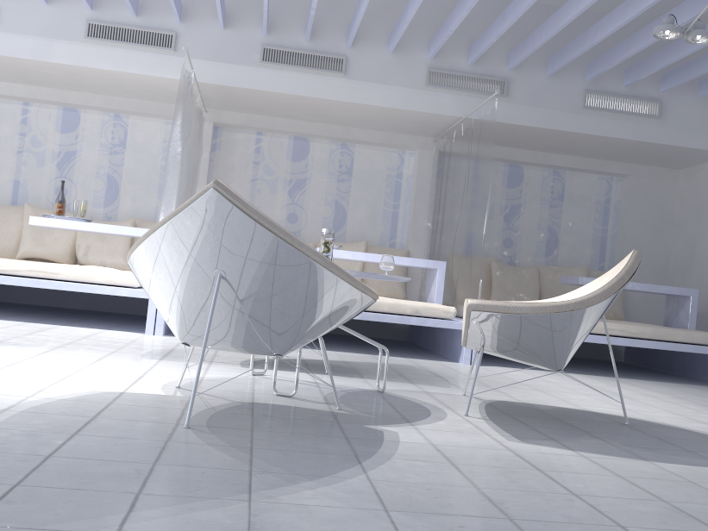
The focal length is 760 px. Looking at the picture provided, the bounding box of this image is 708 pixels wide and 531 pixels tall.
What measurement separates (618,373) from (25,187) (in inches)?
219

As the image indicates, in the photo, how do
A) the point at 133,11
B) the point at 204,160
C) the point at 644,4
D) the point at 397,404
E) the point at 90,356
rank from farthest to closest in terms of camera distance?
the point at 204,160, the point at 133,11, the point at 644,4, the point at 90,356, the point at 397,404

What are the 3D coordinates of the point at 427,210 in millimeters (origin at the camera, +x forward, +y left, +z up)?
(7478, -717, 536)

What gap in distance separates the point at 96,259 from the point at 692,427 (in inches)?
203

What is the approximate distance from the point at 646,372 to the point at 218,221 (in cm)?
514

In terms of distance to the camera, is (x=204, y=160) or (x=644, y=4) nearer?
(x=644, y=4)

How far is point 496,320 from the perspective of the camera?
118 inches

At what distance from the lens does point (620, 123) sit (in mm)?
6681

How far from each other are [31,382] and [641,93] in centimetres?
572

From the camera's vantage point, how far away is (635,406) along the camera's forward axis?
4.00 m

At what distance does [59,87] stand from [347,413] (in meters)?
5.38

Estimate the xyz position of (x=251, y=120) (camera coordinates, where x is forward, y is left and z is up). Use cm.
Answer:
(728, 98, 138)

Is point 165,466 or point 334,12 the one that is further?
point 334,12

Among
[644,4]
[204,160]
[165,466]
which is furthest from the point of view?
[204,160]

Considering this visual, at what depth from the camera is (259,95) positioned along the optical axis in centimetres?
648

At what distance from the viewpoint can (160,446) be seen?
6.59ft

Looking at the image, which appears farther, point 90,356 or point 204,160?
point 204,160

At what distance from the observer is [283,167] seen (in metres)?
7.51

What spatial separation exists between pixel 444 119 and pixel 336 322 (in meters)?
4.34

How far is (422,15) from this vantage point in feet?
21.2

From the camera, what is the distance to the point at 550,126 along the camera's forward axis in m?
6.60

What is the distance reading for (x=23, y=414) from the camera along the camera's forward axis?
2.24 metres

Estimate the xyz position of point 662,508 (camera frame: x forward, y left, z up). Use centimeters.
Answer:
(192, -77, -61)
